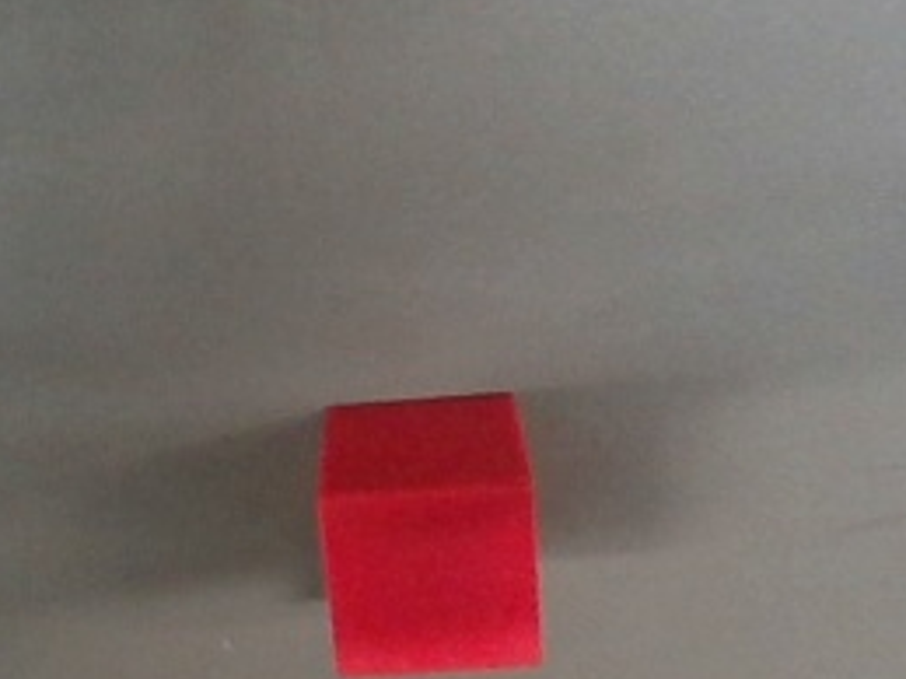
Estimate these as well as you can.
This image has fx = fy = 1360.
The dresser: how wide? The camera can't see the dresser from here.
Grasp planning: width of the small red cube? My estimate is 0.04 m.
